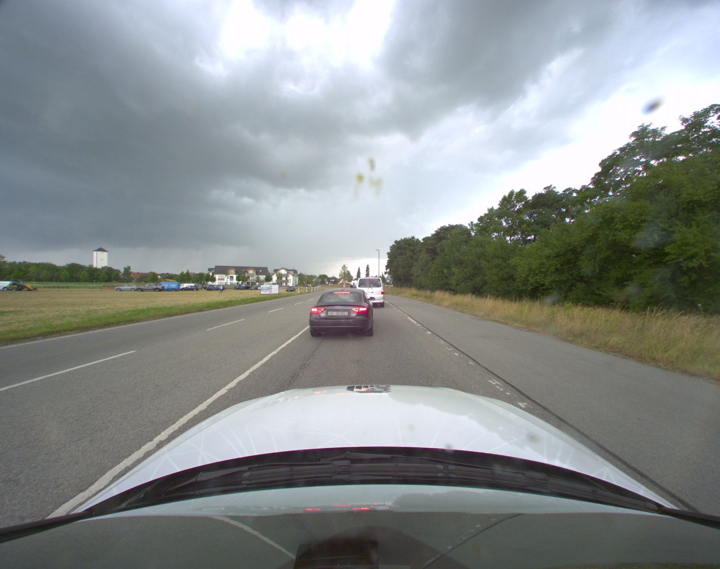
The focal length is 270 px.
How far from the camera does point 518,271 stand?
17321mm

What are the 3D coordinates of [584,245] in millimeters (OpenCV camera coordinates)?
(12288, -2075, 15107)

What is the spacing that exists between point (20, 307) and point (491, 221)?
2012 inches

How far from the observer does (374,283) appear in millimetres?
16988

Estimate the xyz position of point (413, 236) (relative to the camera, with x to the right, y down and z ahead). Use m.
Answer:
(12.76, -12.03, 70.79)

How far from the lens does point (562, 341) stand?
7.63 m

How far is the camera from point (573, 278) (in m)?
15.6

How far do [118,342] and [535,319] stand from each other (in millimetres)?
14008

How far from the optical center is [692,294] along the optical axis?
1066 cm

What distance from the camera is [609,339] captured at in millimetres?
7077

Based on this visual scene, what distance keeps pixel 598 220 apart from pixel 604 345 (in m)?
7.31

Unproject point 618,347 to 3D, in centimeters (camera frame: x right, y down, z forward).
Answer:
(632, 160, 672)

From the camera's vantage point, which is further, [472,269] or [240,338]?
[472,269]

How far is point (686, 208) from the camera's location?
11747mm

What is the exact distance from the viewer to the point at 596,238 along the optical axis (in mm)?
14376

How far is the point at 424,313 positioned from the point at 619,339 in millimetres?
8067

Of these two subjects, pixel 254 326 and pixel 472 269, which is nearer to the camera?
pixel 254 326

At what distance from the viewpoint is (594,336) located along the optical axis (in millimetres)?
7595

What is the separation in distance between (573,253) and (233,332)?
17870 mm

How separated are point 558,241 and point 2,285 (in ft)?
316

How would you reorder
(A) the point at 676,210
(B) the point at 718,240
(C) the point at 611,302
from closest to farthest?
(B) the point at 718,240, (A) the point at 676,210, (C) the point at 611,302

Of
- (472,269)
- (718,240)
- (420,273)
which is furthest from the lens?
(420,273)

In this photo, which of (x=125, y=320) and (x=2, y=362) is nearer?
(x=2, y=362)
